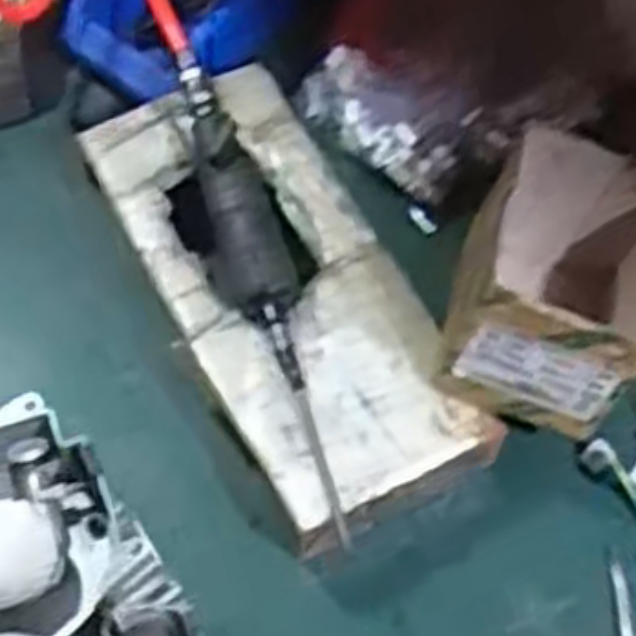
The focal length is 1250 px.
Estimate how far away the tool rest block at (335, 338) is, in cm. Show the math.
Edges: (171, 98), (408, 497)
True size ≈ 30.1 cm
Apparent size = sqrt((408 - 171)^2 + (497 - 98)^2) = 464 px
Depth = focal length * true size / apparent size = 1250 * 30.1 / 464 = 81.1 cm
